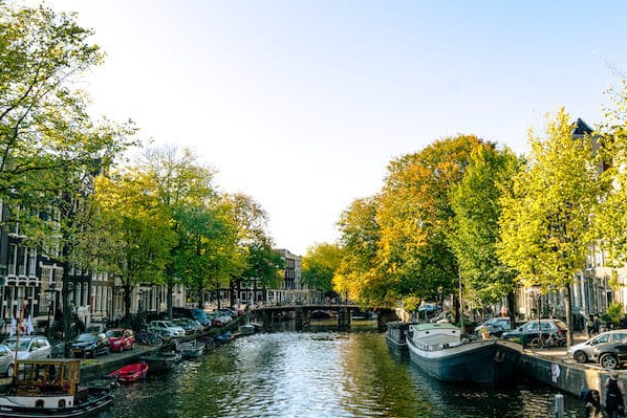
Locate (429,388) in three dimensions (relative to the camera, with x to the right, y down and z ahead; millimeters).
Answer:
(7018, 10849, 36639)

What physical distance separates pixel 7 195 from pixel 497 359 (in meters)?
28.1

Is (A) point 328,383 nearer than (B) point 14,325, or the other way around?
(B) point 14,325

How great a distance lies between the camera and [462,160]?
61368 mm

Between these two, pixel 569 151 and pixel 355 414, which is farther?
pixel 569 151

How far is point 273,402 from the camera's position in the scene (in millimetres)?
32969

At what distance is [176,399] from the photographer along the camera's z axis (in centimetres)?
3384

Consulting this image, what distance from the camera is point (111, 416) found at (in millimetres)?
29365

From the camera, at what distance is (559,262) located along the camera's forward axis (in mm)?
37283

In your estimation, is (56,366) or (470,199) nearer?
(56,366)

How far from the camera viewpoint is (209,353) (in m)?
58.8

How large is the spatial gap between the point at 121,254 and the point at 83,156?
23.2m

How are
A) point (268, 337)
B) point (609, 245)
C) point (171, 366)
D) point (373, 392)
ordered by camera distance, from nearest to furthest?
1. point (609, 245)
2. point (373, 392)
3. point (171, 366)
4. point (268, 337)

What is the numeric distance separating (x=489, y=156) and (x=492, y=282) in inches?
471

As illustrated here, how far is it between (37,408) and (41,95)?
46.8ft

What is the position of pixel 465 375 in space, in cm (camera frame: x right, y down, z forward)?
(932, 1025, 3719)

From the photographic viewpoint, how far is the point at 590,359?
3241 cm

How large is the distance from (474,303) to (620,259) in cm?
2984

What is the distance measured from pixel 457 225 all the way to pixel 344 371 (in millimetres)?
17712

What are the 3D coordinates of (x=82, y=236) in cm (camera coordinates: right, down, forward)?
(-1773, 209, 4683)

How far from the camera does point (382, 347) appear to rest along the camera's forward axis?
64.0 m

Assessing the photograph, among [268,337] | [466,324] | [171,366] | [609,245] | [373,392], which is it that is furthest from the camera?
[268,337]

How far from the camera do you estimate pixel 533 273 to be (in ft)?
129
